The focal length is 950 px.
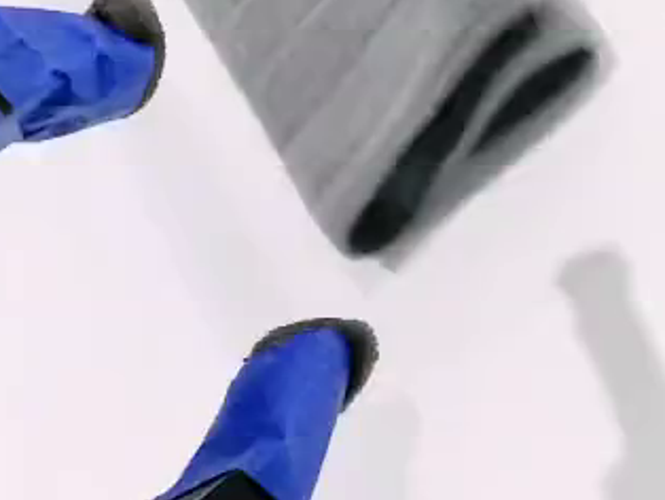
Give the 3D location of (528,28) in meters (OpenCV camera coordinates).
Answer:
(0.046, -0.052, 0.221)

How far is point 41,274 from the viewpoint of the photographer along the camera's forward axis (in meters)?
0.346

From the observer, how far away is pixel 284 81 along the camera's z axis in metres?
0.270

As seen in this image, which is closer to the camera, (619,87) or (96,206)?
(619,87)

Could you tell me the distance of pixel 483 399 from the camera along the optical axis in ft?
0.755

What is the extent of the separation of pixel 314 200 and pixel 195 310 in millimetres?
56

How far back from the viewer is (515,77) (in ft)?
0.737

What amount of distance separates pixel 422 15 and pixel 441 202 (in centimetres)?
4.7

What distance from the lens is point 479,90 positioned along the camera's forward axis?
9.09 inches

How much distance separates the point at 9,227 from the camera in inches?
14.11

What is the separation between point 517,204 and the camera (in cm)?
22.9

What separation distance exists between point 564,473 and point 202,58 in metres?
0.160

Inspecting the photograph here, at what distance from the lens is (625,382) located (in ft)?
0.693

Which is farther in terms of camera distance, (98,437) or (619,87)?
(98,437)

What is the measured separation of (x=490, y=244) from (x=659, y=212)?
0.042 metres

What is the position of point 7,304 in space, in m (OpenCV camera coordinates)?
(-0.118, 0.020, 0.360)

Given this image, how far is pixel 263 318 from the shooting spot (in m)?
0.276

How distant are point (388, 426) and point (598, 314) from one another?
2.55 inches

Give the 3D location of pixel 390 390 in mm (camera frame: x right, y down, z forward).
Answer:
(15, 36, 248)

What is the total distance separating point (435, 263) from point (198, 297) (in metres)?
0.085
